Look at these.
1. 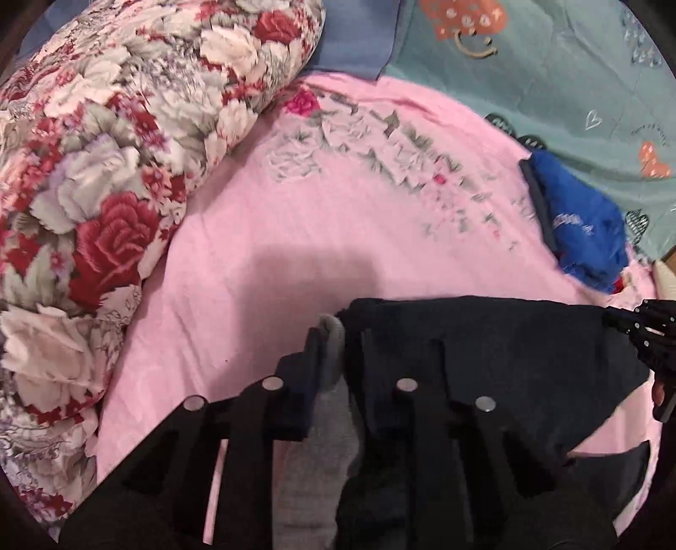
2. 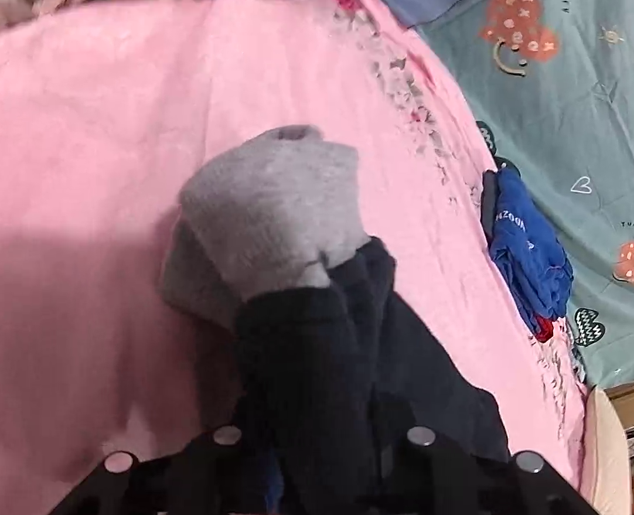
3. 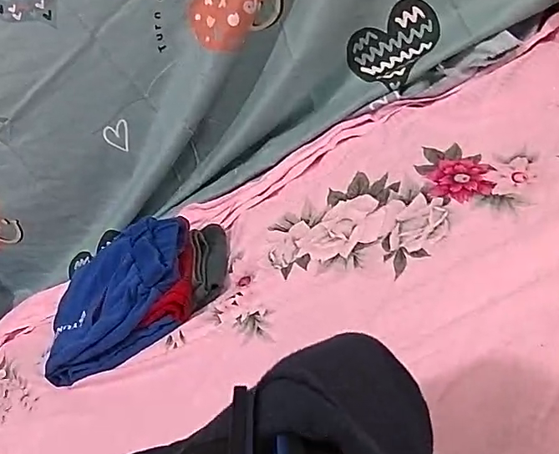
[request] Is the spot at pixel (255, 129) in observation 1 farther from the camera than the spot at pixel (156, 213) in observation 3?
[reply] no
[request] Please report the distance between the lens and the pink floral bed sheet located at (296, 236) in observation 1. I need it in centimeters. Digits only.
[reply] 19.6
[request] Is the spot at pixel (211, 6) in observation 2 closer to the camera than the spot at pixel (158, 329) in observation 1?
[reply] no
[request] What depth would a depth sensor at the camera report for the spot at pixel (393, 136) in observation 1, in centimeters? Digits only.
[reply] 29.0
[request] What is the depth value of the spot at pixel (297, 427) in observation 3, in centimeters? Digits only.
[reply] 10.1
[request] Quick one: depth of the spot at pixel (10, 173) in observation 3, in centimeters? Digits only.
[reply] 77.5
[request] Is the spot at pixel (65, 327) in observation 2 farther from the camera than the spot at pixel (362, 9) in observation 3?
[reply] no
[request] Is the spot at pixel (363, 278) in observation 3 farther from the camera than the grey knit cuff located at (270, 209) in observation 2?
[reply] yes
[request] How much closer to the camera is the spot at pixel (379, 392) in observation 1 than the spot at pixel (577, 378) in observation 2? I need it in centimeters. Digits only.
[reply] 71.4
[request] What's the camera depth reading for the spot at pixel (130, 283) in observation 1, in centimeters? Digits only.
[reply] 12.6
